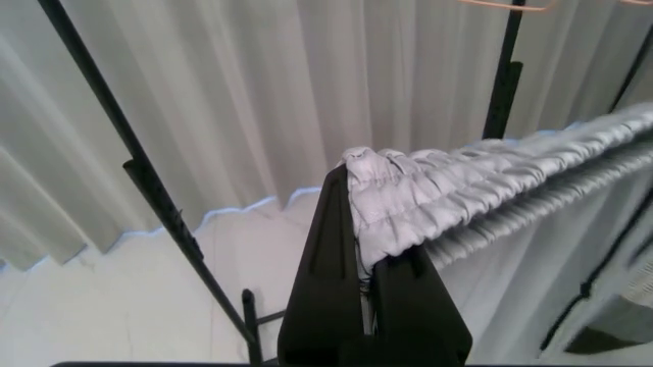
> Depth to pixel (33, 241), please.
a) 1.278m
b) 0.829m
a
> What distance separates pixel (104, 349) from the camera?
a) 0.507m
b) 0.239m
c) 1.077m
c
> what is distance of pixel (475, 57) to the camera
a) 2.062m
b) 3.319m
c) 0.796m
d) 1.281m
d
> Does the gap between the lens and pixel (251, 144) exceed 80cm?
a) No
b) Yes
b
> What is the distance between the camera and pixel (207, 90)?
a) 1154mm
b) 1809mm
a
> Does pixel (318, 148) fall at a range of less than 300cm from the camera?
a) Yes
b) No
a
